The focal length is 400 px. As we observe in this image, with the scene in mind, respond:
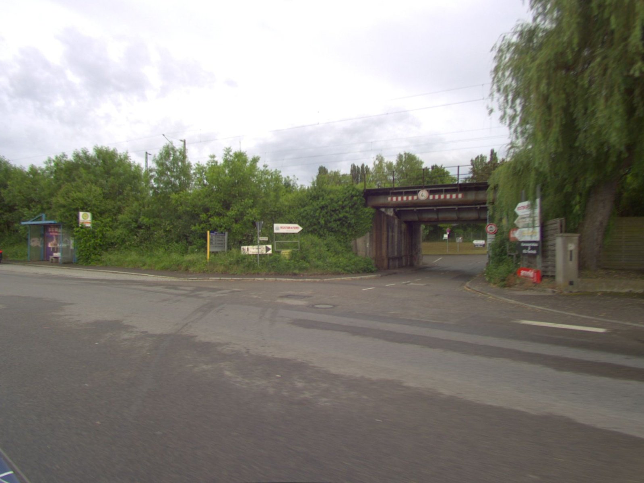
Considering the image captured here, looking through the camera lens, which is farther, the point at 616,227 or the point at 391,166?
the point at 391,166

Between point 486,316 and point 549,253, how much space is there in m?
7.53

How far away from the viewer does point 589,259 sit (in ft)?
46.2

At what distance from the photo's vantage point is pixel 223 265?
20.2 m

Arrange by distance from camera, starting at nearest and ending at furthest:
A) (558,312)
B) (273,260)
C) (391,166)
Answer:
(558,312)
(273,260)
(391,166)

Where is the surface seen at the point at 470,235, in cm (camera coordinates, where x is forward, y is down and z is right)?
(6994, -97, 2486)

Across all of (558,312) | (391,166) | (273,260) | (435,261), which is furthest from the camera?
(391,166)

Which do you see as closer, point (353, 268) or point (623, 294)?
point (623, 294)

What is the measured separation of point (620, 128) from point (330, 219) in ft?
59.3

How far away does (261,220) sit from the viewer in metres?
23.6

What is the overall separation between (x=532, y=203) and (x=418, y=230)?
92.7ft

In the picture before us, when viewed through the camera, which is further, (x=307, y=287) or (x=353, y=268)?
(x=353, y=268)

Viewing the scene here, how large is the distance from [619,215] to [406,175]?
5737 centimetres

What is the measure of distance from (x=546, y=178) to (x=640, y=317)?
7097 mm

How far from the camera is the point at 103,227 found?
991 inches

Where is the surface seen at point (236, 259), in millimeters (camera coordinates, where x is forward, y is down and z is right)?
(20398, 895, -4444)

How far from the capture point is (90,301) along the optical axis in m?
9.85

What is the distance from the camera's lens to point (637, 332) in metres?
6.86

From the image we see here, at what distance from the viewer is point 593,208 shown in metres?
14.0

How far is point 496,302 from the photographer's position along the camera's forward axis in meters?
11.3

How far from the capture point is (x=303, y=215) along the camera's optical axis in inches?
1034

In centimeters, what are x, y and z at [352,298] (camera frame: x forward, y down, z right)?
(1127, 152, 82)

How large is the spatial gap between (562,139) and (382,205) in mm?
17387
